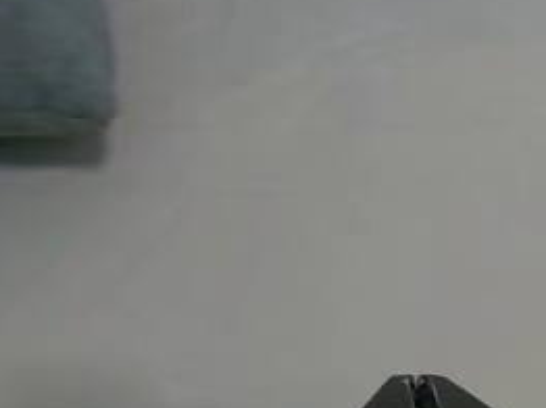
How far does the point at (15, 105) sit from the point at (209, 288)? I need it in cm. 10.1 centimetres.
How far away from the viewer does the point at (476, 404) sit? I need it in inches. 3.6 inches.
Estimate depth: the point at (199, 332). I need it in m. 0.305 metres.
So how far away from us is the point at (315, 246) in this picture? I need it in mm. 309 millimetres.
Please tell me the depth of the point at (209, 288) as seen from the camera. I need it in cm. 31.3 centimetres.
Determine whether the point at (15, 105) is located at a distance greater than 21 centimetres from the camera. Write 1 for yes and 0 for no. 1
